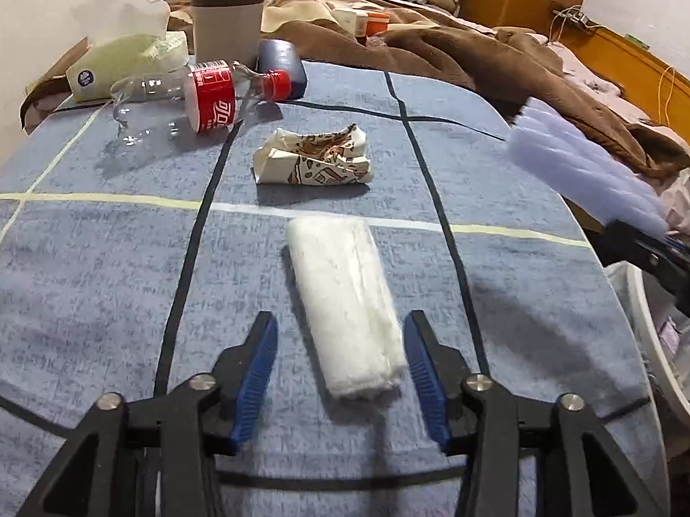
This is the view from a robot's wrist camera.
Operator: The white tissue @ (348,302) is the destination. Which way should the plastic bottle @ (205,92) be pushed: left or right?
Robot: right
Operator: So to get the white tissue to the plastic bottle, are we moving it closer to the camera or farther from the camera?
Robot: farther
Operator: For reaching the white tissue, does the plastic bottle go up or down in the picture?
Robot: down
Operator: Would the white tissue be too wide to fit between fingers spread 2.8 centimeters apart? Write 1 for yes and 0 for no.
Robot: 1
